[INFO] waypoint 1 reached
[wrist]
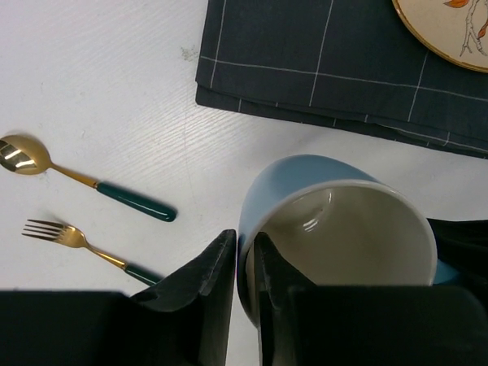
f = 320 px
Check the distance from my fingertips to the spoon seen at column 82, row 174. The fingertips are 9.9 in from the spoon seen at column 82, row 174.
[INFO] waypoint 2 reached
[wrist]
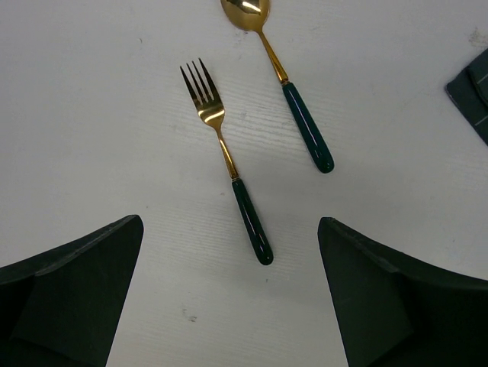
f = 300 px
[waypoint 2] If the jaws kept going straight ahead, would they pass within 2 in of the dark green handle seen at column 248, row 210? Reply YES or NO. NO
